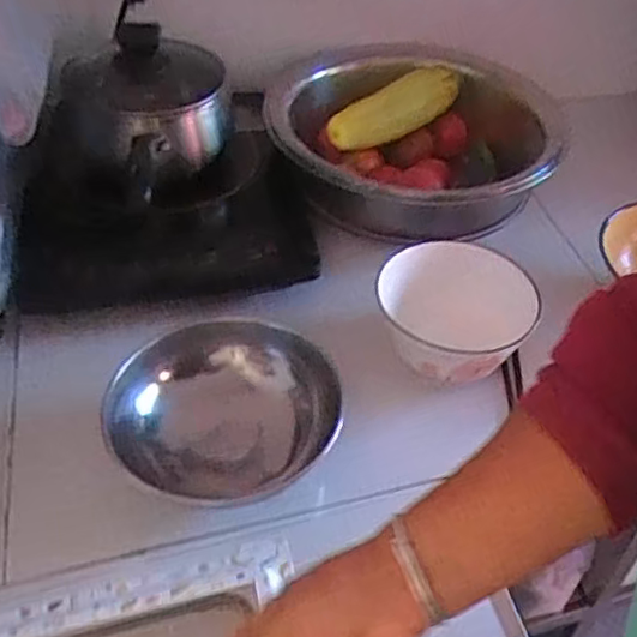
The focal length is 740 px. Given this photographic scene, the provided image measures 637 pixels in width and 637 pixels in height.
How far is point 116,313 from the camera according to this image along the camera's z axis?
2.484 ft

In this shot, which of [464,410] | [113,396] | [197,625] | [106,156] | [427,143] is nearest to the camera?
[197,625]

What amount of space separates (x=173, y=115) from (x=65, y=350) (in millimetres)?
255

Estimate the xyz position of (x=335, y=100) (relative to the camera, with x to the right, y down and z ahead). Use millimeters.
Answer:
(23, -281, 937)

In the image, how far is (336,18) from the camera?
900mm

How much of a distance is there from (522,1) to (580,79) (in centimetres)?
19.8

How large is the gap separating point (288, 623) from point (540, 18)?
2.915 ft

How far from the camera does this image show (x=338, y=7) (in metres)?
0.881

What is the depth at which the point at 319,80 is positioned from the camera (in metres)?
0.940

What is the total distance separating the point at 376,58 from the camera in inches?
39.20

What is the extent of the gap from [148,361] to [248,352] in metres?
0.084

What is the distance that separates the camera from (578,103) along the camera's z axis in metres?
1.131

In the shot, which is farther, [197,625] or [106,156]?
[106,156]

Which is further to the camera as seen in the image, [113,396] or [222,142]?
[222,142]

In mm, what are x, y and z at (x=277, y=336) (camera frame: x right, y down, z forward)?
(-34, 15, 662)

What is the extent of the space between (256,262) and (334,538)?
306mm

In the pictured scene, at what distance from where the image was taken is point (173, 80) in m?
0.854

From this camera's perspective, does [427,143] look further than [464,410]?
Yes

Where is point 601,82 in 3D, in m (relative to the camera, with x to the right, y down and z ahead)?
(0.449, -0.375, 1.108)

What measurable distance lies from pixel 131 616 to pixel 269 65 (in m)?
0.692

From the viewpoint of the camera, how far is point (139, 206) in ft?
2.598

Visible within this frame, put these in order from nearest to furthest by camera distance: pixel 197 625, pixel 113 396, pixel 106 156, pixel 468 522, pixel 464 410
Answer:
pixel 468 522
pixel 197 625
pixel 113 396
pixel 464 410
pixel 106 156

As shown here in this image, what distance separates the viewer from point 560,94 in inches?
43.84
